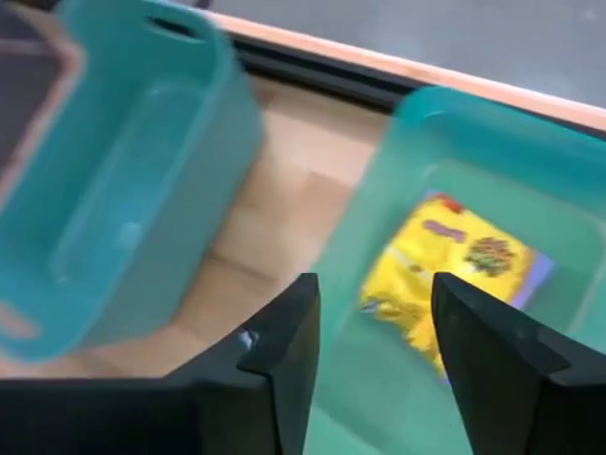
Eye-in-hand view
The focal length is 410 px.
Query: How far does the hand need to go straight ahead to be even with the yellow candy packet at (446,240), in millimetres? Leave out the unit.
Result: 109
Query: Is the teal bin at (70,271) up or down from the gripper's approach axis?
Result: down
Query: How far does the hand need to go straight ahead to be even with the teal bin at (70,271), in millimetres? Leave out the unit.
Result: 172
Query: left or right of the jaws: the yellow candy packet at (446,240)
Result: right
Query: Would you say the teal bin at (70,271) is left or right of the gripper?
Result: left
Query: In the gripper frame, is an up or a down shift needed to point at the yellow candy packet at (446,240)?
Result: down
